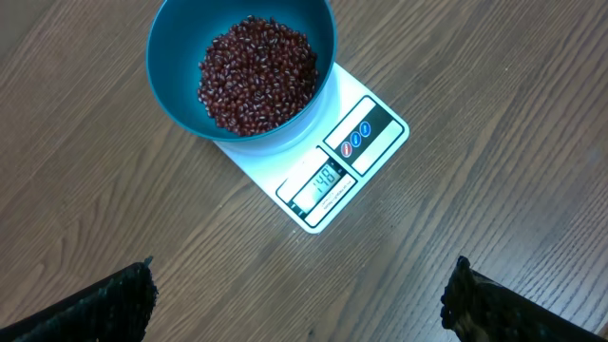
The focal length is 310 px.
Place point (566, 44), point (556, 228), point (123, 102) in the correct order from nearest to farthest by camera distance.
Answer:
point (556, 228) → point (566, 44) → point (123, 102)

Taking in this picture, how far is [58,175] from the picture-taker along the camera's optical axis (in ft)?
1.255

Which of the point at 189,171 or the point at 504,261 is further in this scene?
the point at 189,171

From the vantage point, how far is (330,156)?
321 millimetres

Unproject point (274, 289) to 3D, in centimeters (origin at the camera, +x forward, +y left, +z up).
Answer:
(32.7, 3.3, -12.5)

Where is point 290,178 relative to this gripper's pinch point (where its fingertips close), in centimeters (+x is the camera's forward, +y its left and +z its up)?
(22.6, 1.5, 2.7)

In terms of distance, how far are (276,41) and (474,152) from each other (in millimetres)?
234

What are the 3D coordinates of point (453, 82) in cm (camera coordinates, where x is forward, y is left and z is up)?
(33.4, -16.1, 9.8)

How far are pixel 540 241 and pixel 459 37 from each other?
0.230 metres

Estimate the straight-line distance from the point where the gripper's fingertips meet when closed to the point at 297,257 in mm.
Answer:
241

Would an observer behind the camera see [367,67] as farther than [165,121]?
No

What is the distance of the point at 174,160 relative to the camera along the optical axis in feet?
1.196

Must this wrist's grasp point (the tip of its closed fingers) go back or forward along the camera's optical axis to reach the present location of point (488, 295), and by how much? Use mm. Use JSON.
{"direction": "back", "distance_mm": 18}

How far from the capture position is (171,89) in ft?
0.944

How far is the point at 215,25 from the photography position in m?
0.319

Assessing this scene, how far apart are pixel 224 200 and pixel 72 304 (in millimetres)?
285

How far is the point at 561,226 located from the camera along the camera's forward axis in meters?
0.300

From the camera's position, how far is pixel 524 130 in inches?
12.49

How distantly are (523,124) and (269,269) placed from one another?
1.009 ft

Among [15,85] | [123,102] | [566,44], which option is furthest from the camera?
[15,85]

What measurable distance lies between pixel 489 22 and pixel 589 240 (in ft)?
0.809

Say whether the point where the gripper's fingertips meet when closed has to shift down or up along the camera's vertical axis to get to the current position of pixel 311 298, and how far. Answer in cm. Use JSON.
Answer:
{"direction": "down", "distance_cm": 9.8}

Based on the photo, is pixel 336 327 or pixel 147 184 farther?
pixel 147 184

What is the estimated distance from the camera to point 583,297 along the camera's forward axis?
0.948 ft

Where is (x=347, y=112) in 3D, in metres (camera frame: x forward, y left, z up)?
(0.323, -0.043, 0.062)

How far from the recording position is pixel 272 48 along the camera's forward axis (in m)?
0.310

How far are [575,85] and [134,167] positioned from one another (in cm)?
49.7
